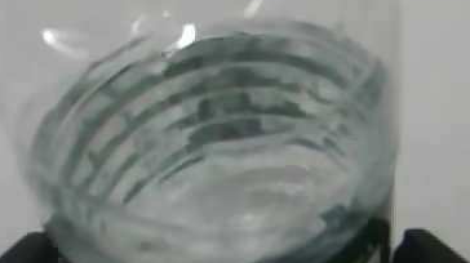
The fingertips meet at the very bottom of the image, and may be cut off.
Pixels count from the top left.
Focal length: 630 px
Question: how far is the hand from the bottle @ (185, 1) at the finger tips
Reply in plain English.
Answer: 20.0 cm.

